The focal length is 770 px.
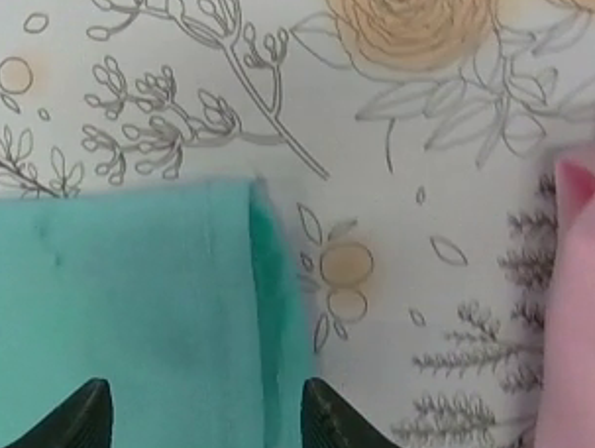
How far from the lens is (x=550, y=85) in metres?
0.18

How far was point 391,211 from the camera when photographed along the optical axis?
0.617 ft

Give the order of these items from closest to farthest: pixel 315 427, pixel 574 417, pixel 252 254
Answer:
pixel 315 427 < pixel 574 417 < pixel 252 254

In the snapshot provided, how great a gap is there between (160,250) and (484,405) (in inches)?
3.51

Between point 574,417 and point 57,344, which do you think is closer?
point 574,417

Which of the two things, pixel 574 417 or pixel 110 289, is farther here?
pixel 110 289

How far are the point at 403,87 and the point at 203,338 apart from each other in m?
0.08

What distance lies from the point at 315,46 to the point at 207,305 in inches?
2.65

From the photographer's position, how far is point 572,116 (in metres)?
0.18

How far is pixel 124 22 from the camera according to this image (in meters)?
0.18

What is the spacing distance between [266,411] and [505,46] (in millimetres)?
104

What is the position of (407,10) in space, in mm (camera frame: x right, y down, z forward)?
(24, -47, 182)

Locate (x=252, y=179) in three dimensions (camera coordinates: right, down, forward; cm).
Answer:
(-1.1, -1.0, 18.9)

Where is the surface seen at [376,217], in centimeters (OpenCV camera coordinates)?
(1.8, -0.1, 18.8)

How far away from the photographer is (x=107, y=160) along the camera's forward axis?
190 millimetres

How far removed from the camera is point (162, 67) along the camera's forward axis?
0.610 ft

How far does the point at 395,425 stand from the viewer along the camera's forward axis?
19.5 cm

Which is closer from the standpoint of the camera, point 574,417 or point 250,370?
point 574,417

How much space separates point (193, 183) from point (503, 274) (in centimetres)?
7.7

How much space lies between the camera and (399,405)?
0.19 metres

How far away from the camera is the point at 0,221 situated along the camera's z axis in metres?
0.19

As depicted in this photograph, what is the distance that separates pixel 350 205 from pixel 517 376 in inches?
2.30

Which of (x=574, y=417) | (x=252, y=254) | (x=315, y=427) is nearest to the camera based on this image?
(x=315, y=427)
